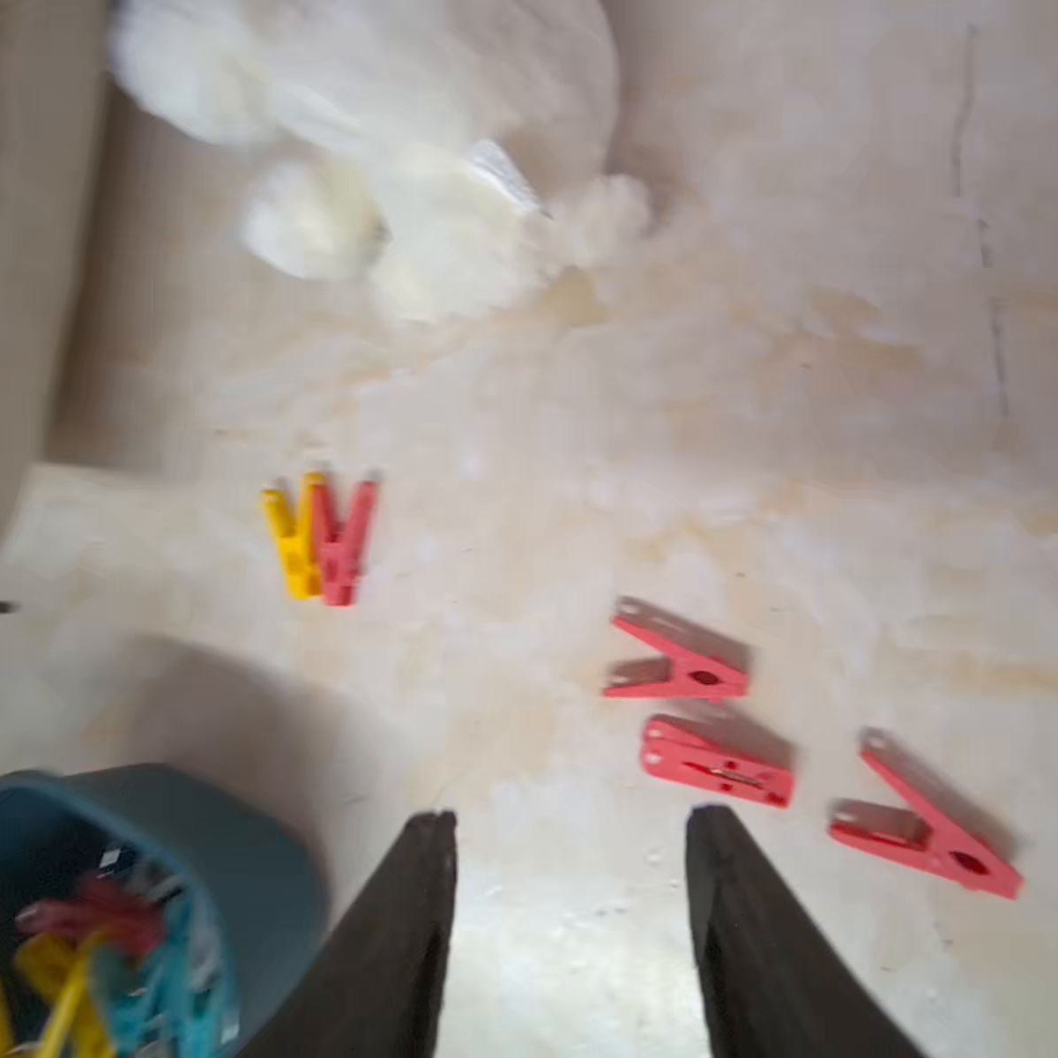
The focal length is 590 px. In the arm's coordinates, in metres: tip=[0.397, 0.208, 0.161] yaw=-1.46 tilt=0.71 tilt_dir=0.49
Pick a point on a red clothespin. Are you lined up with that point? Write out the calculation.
Red clothespin: at (684, 758)
Where the gripper would land if lowered straight down: (684, 740)
Gap right in the image ≈ 0.000 m
Gap up in the image ≈ -0.005 m
Image right, in the arm's axes = (cos(yaw), sin(yaw)) = (cos(-1.46), sin(-1.46)) = (0.111, -0.994)
Image up, in the arm's axes = (-sin(yaw), cos(yaw)) = (0.994, 0.111)
Move = gap right * image right + gap up * image up = 0.000 * (0.111, -0.994) + (-0.005) * (0.994, 0.111) = (-0.005, -0.001) m
Target = tip + move = (0.397, 0.208) + (-0.005, -0.001) = (0.392, 0.207) m
Length of the move = sqrt((-0.005)^2 + (-0.001)^2) = 0.005 m
Lined up (within 0.02 m)? 0.005 < 0.02, so yes
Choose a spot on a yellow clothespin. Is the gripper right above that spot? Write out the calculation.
Yellow clothespin: at (290, 531)
Where the gripper would land if lowered straight down: (684, 740)
Gap right in the image ≈ -0.187 m
Gap up in the image ≈ 0.080 m
Image right, in the arm's axes = (cos(yaw), sin(yaw)) = (cos(-1.46), sin(-1.46)) = (0.111, -0.994)
Image up, in the arm's axes = (-sin(yaw), cos(yaw)) = (0.994, 0.111)
Move = gap right * image right + gap up * image up = -0.187 * (0.111, -0.994) + 0.080 * (0.994, 0.111) = (0.059, 0.195) m
Target = tip + move = (0.397, 0.208) + (0.059, 0.195) = (0.456, 0.403) m
Length of the move = sqrt(0.059^2 + 0.195^2) = 0.204 m
Lined up (within 0.02 m)? 0.204 >= 0.02, so no
